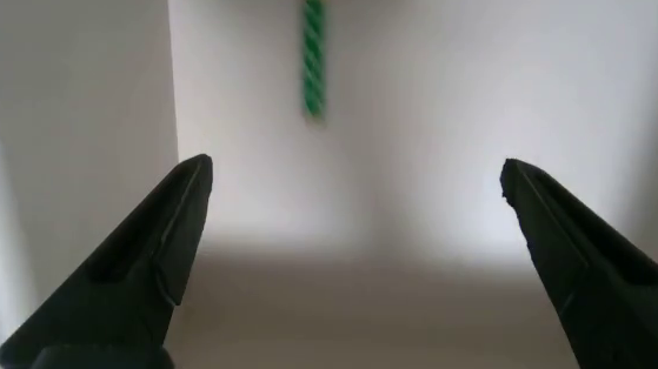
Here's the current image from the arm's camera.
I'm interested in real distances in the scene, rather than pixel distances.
The direct distance between point [439, 99] and point [102, 207] works out to 8.2 inches.
Between point [551, 52] and point [261, 290], the one that comes first in depth is point [551, 52].
distance from point [311, 348] to point [551, 52] is roughly 10.1 inches
The photo places point [102, 207] at a depth of 7.4 inches.
